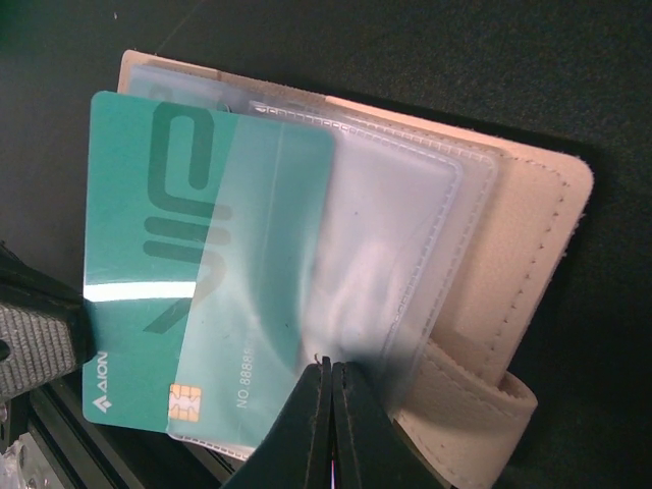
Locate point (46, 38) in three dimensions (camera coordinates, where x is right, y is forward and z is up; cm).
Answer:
(-13.7, 19.6, 10.3)

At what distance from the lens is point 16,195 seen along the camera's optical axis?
237 millimetres

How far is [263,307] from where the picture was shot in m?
0.10

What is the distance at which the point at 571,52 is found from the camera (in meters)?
0.07

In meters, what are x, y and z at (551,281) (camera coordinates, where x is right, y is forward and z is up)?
(0.043, 0.074, -0.007)

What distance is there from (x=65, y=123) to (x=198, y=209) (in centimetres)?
14.3

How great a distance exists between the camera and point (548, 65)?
72 mm

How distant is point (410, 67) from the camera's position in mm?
87

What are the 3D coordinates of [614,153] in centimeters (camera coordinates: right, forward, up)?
(5.0, 6.7, 1.6)

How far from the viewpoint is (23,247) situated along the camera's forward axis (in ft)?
0.78

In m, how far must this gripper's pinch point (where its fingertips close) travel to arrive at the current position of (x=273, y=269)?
0.03

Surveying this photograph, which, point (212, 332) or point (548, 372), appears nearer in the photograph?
point (548, 372)

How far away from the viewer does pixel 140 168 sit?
3.66 inches

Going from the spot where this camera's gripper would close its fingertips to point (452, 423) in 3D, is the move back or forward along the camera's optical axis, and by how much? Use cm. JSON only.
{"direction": "back", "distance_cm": 1.9}

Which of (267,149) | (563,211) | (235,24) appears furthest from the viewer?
(235,24)

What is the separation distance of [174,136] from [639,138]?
90 mm

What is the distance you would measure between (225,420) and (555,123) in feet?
0.34

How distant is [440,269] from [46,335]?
9.1 centimetres

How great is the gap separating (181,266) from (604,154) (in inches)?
3.60

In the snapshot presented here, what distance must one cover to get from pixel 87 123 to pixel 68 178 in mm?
32

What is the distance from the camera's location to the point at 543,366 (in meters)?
0.07

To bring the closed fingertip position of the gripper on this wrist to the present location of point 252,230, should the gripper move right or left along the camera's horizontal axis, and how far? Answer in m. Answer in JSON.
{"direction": "left", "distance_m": 0.019}

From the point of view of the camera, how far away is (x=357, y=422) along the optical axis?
65mm

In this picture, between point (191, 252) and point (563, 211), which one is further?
point (191, 252)

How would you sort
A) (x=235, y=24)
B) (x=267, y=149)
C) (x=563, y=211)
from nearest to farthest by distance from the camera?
(x=563, y=211) → (x=267, y=149) → (x=235, y=24)

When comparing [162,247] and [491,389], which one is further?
[162,247]

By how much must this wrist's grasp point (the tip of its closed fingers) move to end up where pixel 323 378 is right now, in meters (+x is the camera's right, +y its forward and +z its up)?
(-0.002, -0.013, 0.006)
